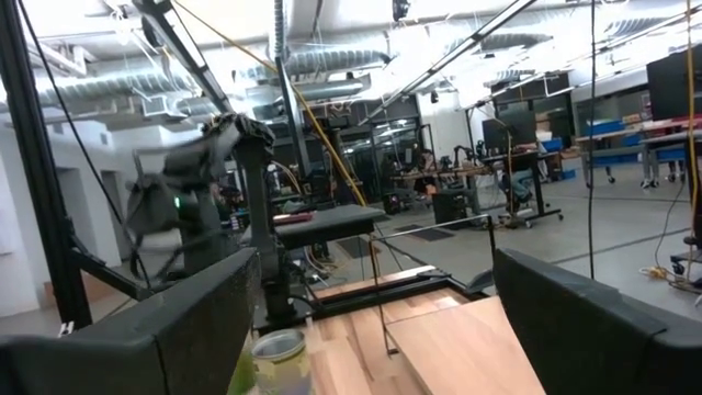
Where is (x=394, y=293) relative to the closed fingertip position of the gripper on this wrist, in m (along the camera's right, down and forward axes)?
(0.088, 0.182, 0.649)

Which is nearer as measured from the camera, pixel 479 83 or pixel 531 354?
pixel 531 354

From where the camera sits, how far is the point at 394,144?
5.130 metres

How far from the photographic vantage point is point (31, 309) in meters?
3.933

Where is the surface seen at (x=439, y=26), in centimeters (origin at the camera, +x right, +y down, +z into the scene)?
(114.4, -216.8, 443.7)

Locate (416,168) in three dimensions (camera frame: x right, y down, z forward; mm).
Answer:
(976, -445, 5103)

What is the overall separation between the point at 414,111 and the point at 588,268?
3.126m

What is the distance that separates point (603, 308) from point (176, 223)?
45.2cm

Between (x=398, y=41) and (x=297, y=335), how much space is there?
4.587m

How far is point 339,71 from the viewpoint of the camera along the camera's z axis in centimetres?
463.5

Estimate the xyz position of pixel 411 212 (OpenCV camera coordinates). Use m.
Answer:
(0.938, 0.190, 5.247)

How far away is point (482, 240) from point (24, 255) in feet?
16.928

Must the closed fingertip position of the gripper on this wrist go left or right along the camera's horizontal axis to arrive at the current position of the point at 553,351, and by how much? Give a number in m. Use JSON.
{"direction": "right", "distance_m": 0.036}

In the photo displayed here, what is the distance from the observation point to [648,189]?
4.996 m

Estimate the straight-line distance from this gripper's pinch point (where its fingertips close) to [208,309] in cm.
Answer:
5.3

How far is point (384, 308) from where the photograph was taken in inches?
28.51

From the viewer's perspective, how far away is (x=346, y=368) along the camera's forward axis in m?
0.527

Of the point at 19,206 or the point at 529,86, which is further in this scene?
the point at 529,86

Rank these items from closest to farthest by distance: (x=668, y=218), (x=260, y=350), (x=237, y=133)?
(x=260, y=350), (x=237, y=133), (x=668, y=218)

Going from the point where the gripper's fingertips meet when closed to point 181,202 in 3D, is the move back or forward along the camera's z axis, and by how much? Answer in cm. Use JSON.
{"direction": "forward", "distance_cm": 33.2}

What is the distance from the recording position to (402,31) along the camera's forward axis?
4410 millimetres

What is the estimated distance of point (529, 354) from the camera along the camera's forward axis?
0.090 meters

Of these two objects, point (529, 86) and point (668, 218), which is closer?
point (668, 218)

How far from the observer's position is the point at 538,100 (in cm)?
509.9

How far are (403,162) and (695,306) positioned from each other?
3558 mm

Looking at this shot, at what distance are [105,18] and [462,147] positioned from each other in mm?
4170

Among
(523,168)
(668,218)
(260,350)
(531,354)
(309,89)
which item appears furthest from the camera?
(309,89)
